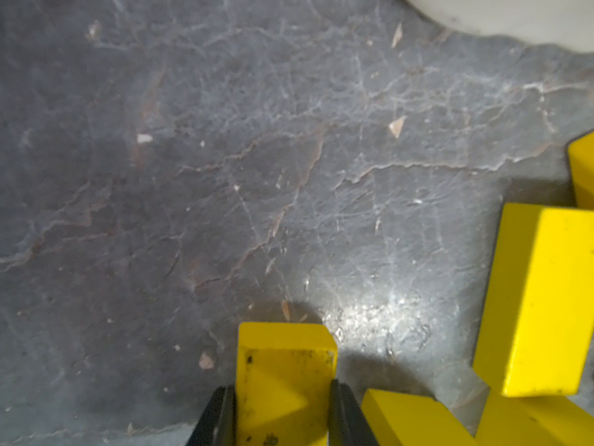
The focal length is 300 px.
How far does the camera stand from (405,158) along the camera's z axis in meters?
0.100

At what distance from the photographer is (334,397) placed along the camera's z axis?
0.085 metres

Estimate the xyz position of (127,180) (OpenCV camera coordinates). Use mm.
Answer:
(-49, -12, 85)

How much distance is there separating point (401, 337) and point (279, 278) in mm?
50

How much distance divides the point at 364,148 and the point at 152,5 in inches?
2.76

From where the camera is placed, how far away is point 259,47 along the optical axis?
8.7cm

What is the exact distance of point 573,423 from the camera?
4.11 inches

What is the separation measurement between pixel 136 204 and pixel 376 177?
74 millimetres

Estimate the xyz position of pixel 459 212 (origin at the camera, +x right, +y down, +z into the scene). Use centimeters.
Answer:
(5.5, -0.3, 10.7)

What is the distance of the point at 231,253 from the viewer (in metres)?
0.094

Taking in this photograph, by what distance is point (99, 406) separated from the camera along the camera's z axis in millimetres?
92

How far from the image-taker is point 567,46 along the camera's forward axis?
105 millimetres

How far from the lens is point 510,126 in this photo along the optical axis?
0.106 m

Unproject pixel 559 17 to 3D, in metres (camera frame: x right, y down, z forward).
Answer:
(0.078, -0.057, 0.097)

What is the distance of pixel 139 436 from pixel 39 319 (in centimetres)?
4.9

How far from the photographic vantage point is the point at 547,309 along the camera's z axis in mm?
102

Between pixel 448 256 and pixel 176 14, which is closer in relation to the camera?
pixel 176 14

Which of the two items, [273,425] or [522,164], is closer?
[273,425]

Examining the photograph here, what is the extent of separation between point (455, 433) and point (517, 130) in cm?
9.5

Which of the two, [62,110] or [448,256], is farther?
[448,256]

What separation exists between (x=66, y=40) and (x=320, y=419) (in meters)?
0.122
